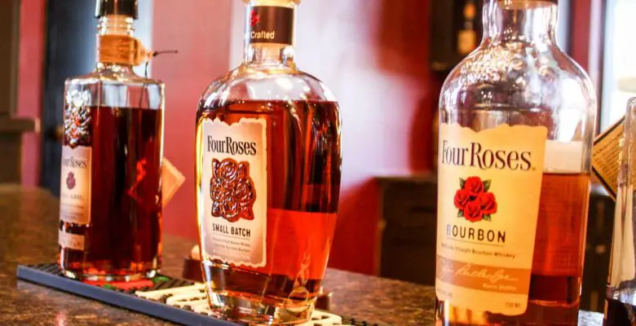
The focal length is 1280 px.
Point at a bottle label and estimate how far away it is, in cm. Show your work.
Location: (488, 216)
Opposite edges: (481, 310), (494, 128)
Span in the image = √((494 - 481)² + (310 - 128)²) = 182 px
Real span ≈ 9.9 cm
Distance from the camera = focal length · real span / span in the image = 1280 · 9.9 / 182 = 69.6 cm
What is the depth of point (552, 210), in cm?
69.3
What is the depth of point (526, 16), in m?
0.716
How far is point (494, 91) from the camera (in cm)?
70.2
